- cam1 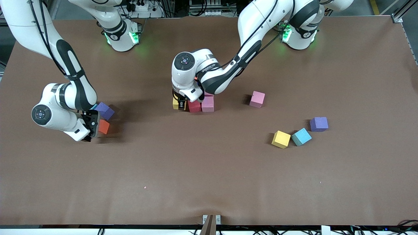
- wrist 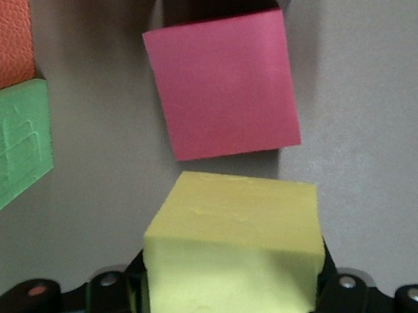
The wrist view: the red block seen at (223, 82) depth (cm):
16.2
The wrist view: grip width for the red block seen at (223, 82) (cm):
5.9
